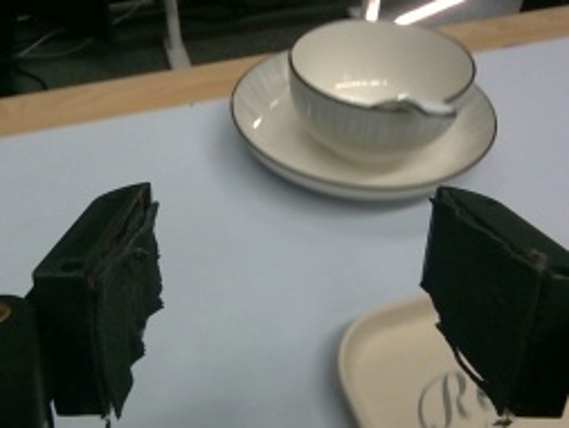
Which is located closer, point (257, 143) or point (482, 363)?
point (482, 363)

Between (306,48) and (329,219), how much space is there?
0.118 m

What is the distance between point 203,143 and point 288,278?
0.138 metres

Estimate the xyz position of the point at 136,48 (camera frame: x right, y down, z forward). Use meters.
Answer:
(-0.571, -0.636, 1.827)

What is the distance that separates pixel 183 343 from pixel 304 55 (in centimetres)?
20.3

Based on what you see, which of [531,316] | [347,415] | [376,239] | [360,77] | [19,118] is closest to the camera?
[531,316]

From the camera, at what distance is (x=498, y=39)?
53.6 cm

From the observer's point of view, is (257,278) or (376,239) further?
(376,239)

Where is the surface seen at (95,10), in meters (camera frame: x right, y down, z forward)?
(-0.609, -0.657, 1.516)

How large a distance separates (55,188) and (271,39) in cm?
169.9

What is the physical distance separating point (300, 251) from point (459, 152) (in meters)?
0.130

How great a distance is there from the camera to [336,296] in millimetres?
268

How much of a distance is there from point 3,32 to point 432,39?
70.44 inches

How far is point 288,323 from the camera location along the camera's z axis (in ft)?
0.835

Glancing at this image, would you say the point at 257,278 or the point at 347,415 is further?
the point at 257,278

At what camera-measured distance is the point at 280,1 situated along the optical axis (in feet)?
6.991

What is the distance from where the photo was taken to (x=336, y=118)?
0.931 feet

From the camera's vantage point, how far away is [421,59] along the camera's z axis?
34.3cm

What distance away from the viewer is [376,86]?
14.15 inches

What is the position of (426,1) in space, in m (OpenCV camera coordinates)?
(0.597, -0.901, 2.096)

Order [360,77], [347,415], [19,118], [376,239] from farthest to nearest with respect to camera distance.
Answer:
[19,118] → [360,77] → [376,239] → [347,415]

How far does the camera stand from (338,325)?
0.838ft

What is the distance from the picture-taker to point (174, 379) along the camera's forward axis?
9.04 inches
